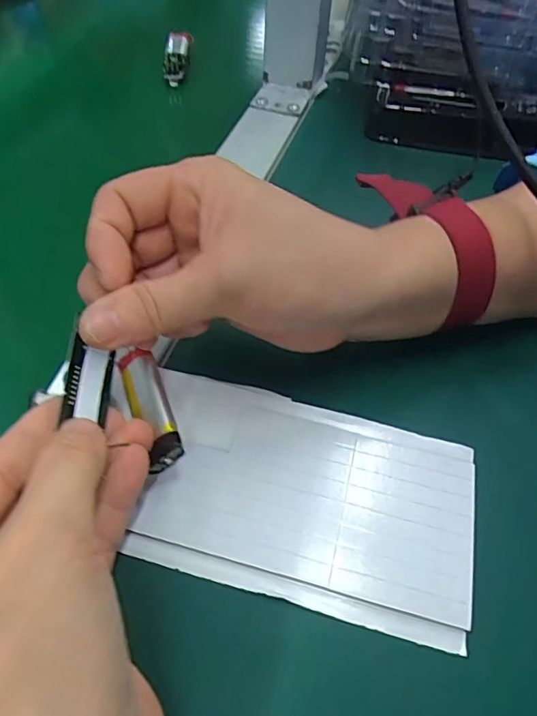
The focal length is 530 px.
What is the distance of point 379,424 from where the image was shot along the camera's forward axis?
0.227 meters

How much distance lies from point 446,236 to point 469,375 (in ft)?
0.236

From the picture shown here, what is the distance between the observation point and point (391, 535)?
0.196 metres

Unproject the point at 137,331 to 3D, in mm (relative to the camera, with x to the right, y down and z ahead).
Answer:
(-45, -9, 183)

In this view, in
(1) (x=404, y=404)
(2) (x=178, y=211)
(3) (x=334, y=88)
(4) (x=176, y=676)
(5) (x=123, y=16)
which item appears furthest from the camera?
(5) (x=123, y=16)

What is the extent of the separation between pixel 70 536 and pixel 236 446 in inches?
3.79

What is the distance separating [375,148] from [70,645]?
360 millimetres

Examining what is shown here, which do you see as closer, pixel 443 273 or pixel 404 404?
pixel 443 273

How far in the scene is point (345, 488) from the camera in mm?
206

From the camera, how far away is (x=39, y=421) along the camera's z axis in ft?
0.581

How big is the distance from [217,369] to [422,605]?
125 millimetres

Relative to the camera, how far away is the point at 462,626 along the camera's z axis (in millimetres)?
179

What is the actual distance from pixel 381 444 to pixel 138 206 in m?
0.135

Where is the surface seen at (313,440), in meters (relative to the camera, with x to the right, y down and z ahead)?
(0.019, 0.034, 0.221)

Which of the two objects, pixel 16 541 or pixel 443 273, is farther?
pixel 443 273

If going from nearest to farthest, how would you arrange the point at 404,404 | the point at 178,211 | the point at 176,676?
1. the point at 176,676
2. the point at 178,211
3. the point at 404,404

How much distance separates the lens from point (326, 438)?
8.72 inches

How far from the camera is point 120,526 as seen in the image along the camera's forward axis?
175 mm

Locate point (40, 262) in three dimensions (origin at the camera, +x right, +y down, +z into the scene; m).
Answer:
(-0.343, -0.144, 0.799)

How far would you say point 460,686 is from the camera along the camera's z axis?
17.3cm

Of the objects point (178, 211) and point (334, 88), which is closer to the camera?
point (178, 211)

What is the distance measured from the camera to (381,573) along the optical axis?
0.189 m

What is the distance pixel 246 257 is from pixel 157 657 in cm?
13.4
